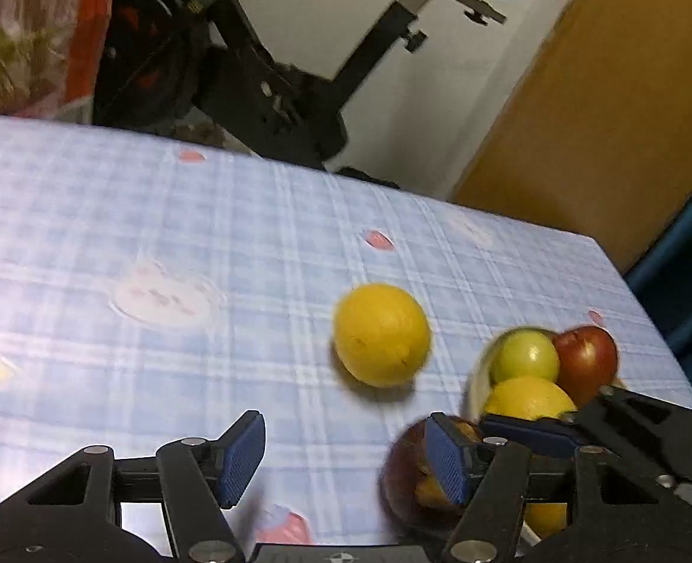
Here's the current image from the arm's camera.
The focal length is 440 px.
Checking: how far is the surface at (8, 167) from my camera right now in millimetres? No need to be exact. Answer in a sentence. The depth is 268 millimeters.
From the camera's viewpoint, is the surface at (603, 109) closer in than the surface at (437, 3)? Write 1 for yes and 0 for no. 1
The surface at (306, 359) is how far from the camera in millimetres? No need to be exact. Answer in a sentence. The depth is 256 millimeters.
